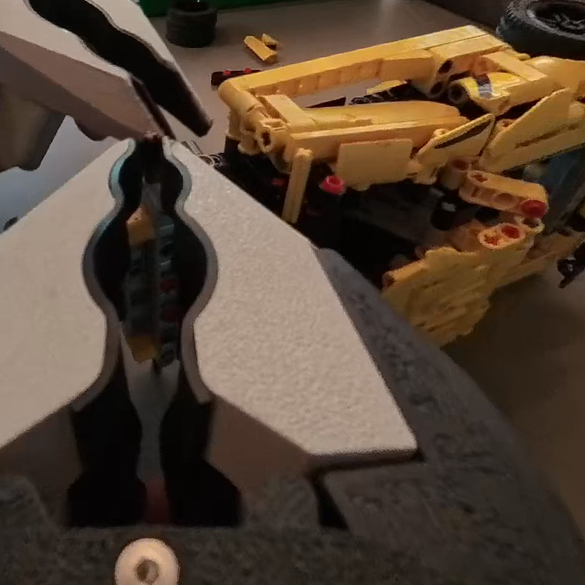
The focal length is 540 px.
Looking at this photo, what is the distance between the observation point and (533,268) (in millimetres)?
248

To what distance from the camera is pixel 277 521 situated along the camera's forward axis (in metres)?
0.063

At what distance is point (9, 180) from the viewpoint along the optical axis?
28.2 cm

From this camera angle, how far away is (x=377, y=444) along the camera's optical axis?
0.073 meters

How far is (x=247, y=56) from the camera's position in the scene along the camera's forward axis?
0.425m

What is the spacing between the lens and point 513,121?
0.174 metres

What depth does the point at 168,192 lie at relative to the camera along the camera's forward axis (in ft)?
0.398

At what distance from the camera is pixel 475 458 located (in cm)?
7.5

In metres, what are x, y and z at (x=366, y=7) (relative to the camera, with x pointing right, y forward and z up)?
(0.068, 0.522, 0.281)

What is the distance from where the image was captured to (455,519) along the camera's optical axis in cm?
6.8
